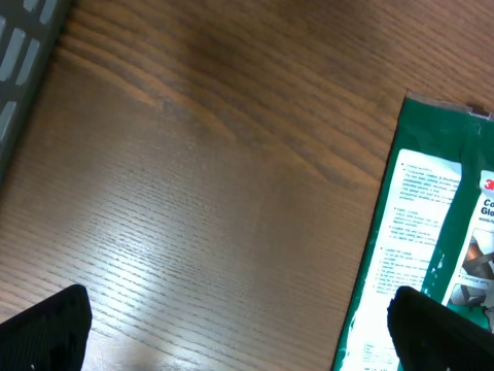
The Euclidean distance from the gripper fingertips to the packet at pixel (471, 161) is 27 cm.
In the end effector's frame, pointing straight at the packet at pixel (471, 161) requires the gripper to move down.
